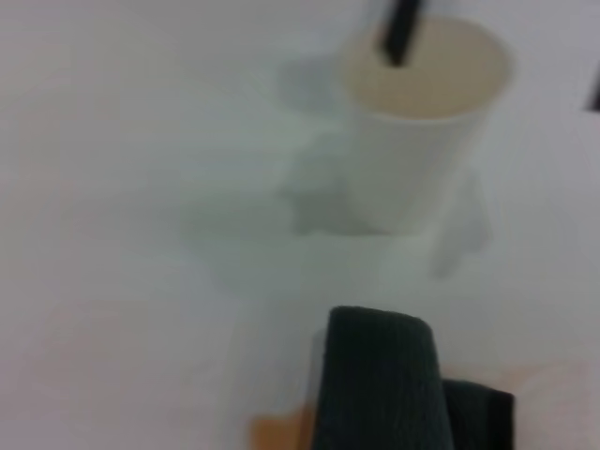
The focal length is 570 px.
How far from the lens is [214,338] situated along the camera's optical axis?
24.6 cm

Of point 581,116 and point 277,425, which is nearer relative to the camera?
point 277,425

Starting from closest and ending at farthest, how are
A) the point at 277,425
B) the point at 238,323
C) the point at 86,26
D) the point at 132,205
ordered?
the point at 277,425, the point at 238,323, the point at 132,205, the point at 86,26

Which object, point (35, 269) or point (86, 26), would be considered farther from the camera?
point (86, 26)

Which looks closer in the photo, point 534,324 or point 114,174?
point 534,324

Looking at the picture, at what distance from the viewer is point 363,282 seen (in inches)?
10.25

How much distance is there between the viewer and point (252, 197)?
0.971ft

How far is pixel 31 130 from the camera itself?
13.20 inches

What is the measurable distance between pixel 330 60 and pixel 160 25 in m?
0.124

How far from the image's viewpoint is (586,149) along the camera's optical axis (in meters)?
0.306

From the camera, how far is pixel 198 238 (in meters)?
0.280

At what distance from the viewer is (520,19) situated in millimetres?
382

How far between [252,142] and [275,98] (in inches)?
1.53

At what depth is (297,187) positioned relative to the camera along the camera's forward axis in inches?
11.75

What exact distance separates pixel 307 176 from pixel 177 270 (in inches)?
3.34

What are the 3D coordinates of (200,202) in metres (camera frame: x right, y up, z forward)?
(-0.048, 0.013, 0.295)

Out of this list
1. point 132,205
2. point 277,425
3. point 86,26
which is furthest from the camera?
point 86,26

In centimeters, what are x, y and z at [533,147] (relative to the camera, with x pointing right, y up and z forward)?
(12.9, 4.3, 30.9)

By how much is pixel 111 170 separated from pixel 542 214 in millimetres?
224

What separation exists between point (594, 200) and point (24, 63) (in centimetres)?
35.0

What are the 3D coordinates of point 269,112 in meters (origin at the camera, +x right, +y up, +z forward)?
(-0.014, 0.068, 0.337)

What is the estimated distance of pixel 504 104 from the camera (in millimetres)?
331

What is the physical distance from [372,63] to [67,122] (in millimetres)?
193
